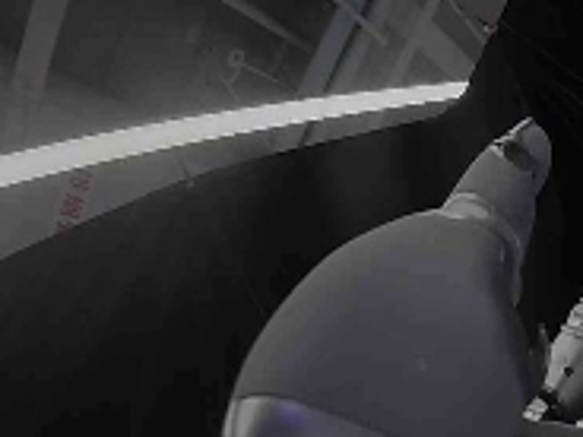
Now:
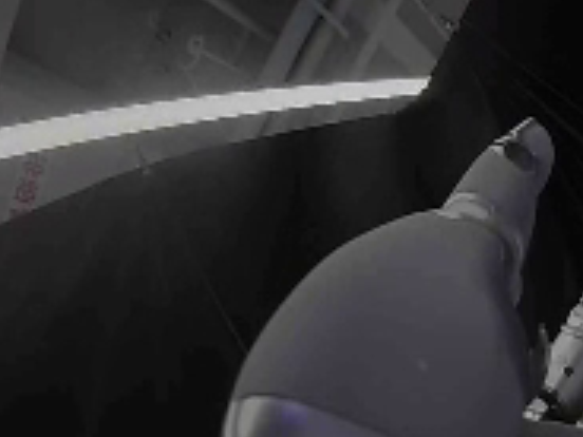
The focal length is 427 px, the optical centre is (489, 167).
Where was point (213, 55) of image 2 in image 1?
[254, 67]
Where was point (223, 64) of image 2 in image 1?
[263, 76]
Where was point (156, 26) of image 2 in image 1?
[196, 42]
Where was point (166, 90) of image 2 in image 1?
[207, 103]
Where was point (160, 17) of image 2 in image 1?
[198, 32]
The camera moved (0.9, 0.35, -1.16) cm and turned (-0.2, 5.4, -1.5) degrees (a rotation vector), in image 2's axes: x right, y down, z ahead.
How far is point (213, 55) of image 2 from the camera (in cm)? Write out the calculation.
Match in image 1: (254, 67)
Lens distortion: too large to triangulate
Depth by eye ≈ 217.9 cm
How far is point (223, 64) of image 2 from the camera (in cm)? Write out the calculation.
Match in image 1: (263, 76)
Lens distortion: too large to triangulate
Depth by eye ≈ 224.2 cm
